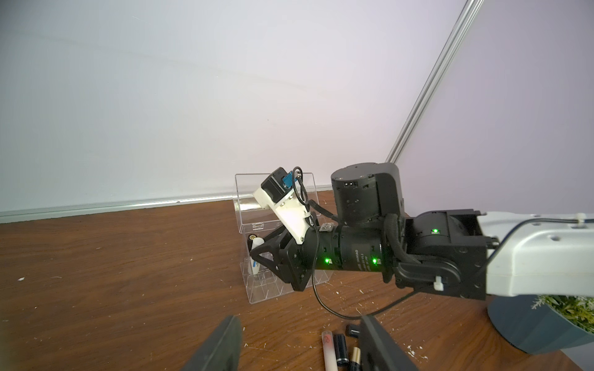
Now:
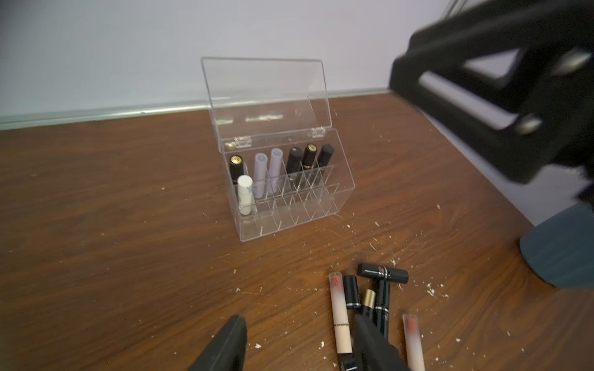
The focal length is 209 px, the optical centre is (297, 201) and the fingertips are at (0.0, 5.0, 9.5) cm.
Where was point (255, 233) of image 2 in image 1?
[261, 297]
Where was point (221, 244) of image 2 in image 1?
[233, 305]
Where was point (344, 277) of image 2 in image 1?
[334, 335]
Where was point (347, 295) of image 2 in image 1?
[337, 351]
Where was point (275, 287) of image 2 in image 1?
[277, 344]
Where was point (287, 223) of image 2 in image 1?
[287, 289]
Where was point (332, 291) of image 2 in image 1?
[324, 347]
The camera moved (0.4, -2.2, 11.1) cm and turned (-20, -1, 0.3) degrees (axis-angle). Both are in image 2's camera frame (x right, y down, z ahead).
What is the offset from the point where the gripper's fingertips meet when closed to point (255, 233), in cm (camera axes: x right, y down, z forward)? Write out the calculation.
Match in image 1: (261, 297)
Lens distortion: small, but non-square pixels can throw off triangulation
Depth by eye ≈ 31.5 cm
Right of the camera ≈ -6.4 cm
Down from the camera ≈ 4.5 cm
Offset = (right, down, depth) - fingertips = (-6.4, 4.5, 31.5) - (0.0, 5.0, 9.5) = (-6.4, -0.5, 22.0) cm
Would the fingertips close on that exact spot? no
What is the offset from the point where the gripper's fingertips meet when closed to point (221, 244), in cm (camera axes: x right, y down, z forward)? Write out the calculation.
Match in image 1: (233, 305)
Lens distortion: small
With the camera's turn undone = (233, 305) rotated by (20, 1, -0.3) degrees = (243, 225)
Shift in x = 243 - 221 = 22 px
Pixels from centre = 243 - 297 = -54 px
Depth = (focal length · move right - pixels from centre · move ahead) / shift = (209 · 0.4 - (-54) · 11.1) / 22 = (83.6 - (-599.4)) / 22 = 683 / 22 = 31.0 cm
Right of the camera ≈ -11.3 cm
Down from the camera ≈ 6.0 cm
Offset = (right, down, depth) - fingertips = (-11.3, 6.0, 31.0) - (0.0, 5.0, 9.5) = (-11.3, 1.0, 21.5) cm
Would the fingertips close on that exact spot? no
